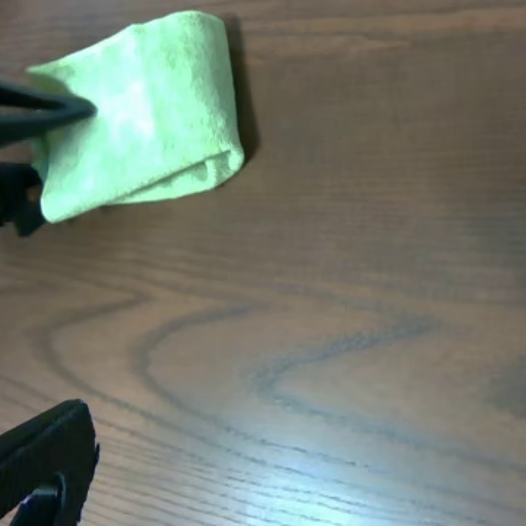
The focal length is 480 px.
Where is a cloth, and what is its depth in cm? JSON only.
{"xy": [157, 151], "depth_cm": 31.5}
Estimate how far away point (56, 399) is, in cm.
34.4
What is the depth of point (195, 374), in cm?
30.8
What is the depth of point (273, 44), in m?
0.350
